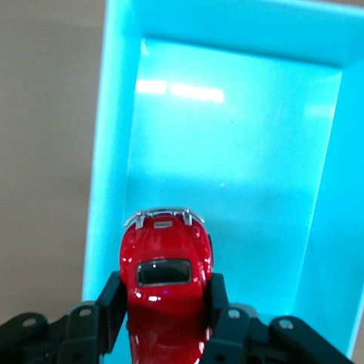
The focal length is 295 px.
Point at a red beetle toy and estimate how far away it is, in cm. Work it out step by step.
Pixel: (165, 285)
Edges: (125, 286), (206, 286)
Span in pixels = 206 - 125 = 81 px
Real span ~ 3.6 cm
Depth = focal length * real span / span in pixels = 295 * 3.6 / 81 = 13.1 cm
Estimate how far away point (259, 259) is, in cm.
34.8
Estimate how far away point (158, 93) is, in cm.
31.3
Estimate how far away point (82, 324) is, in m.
0.109
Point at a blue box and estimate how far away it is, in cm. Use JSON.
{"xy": [246, 152], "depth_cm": 32.7}
